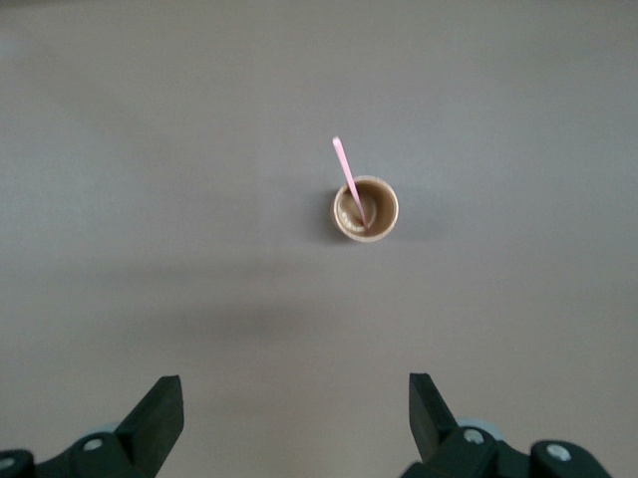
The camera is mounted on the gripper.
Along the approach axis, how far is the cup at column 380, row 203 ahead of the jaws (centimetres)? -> 38.1 cm
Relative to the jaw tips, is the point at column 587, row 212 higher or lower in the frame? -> higher
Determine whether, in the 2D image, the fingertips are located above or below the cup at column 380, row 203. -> below
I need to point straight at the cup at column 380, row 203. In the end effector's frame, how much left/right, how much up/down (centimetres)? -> 9.6 cm to the right, then 6.7 cm up
